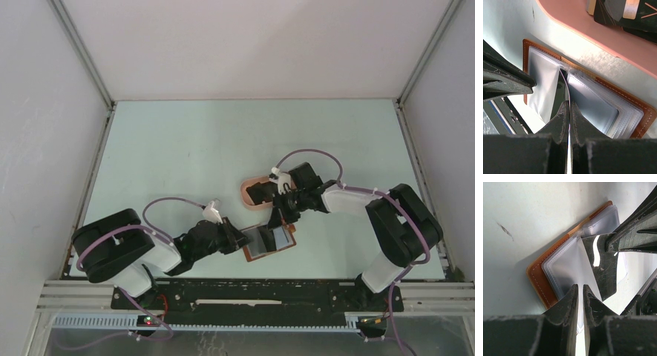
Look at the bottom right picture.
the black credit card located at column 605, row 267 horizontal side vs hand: right
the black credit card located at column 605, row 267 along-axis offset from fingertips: 3.8 cm
